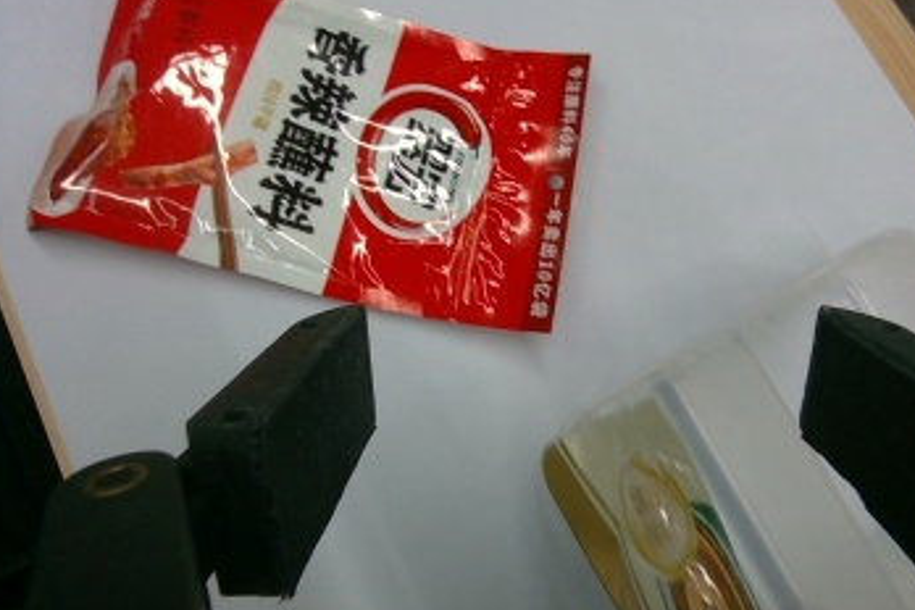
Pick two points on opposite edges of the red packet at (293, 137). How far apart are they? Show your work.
Physical span ≈ 21.0 cm
Endpoints: (97, 91), (568, 202)
Span in the image = √((568 − 97)² + (202 − 91)²) = 484 px
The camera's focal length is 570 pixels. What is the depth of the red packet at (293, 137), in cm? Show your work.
Depth = focal length × physical span ÷ span in the image = 570 × 21.0 ÷ 484 = 24.7 cm
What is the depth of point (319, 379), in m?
0.078
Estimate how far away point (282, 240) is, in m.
0.244
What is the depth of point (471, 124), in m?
0.288
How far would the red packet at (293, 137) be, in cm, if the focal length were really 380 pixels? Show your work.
Depth = focal length × physical span ÷ span in the image = 380 × 21.0 ÷ 484 = 16.5 cm
